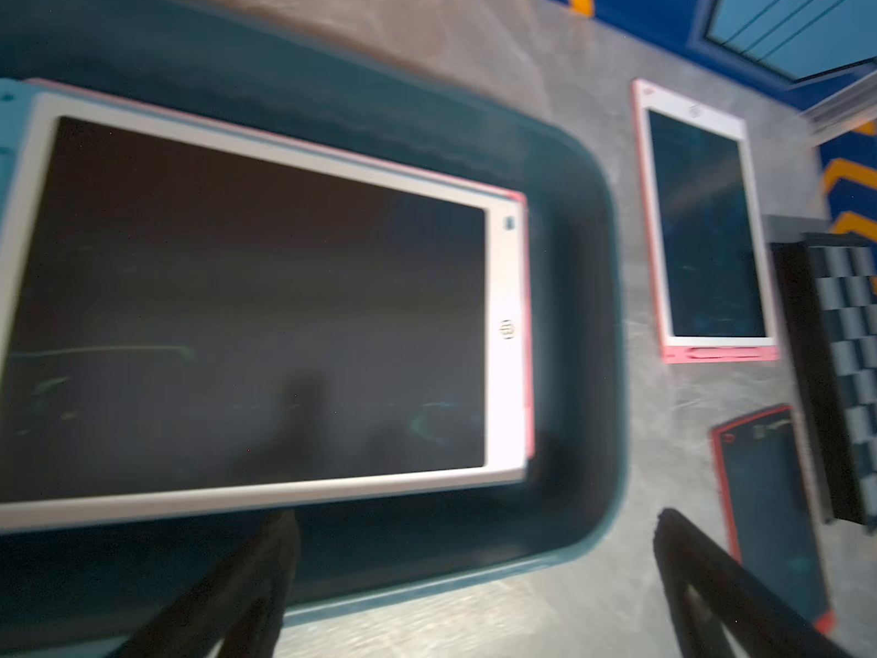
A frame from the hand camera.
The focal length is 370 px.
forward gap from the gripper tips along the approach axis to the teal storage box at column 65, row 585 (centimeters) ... 3.5
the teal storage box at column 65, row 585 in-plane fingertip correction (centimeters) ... left: 18.4, down: 8.5
